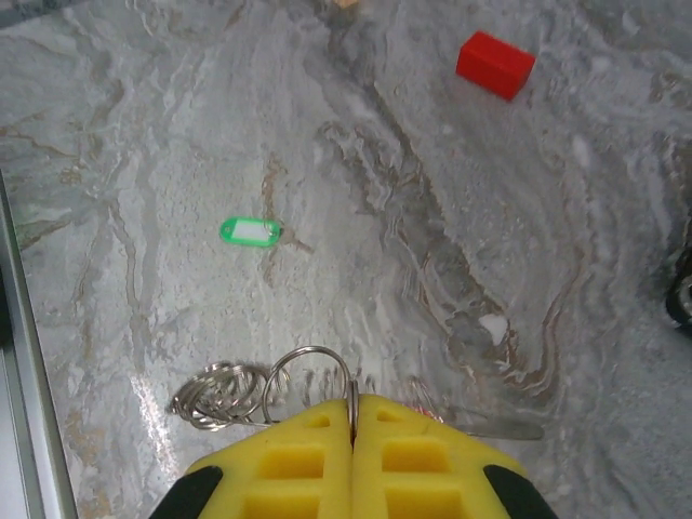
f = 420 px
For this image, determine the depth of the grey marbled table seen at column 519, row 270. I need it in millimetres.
About 313 millimetres.
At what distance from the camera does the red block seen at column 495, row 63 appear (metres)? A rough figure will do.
Approximately 0.36 metres.
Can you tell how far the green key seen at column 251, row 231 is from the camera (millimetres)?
I'd say 332 millimetres.
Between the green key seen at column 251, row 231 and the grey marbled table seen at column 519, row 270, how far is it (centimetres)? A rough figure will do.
About 21 centimetres.
